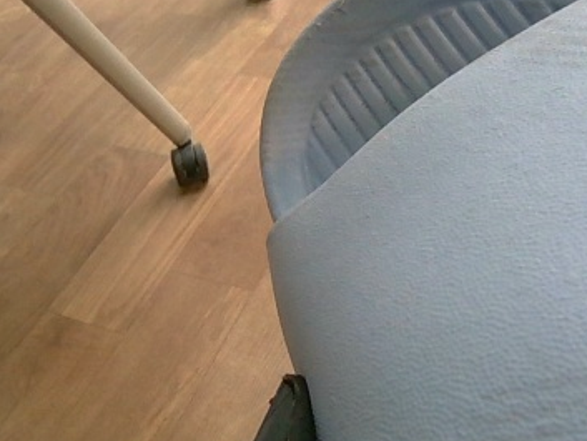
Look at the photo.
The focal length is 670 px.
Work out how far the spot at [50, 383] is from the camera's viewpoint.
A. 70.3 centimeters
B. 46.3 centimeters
A
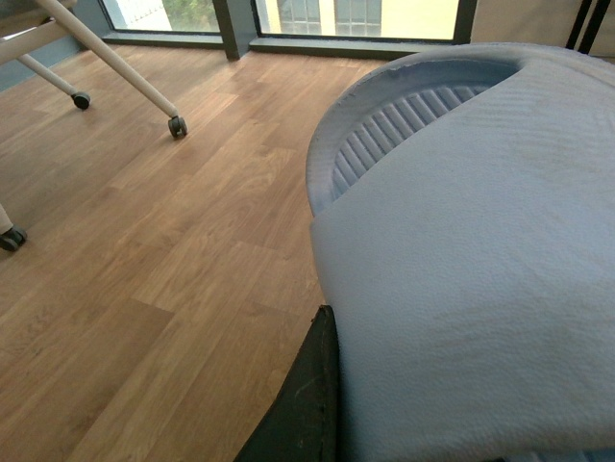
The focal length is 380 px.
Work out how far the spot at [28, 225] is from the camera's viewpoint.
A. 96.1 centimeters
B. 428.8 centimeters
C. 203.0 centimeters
A
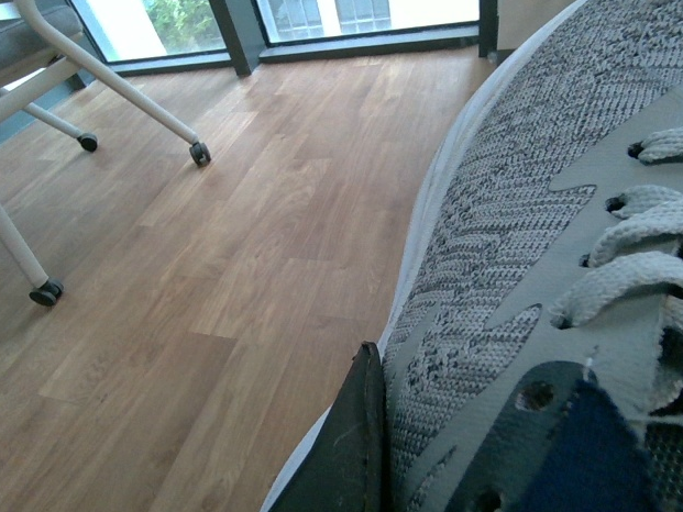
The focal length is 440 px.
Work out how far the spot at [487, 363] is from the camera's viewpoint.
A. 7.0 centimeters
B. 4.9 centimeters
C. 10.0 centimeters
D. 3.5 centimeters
A
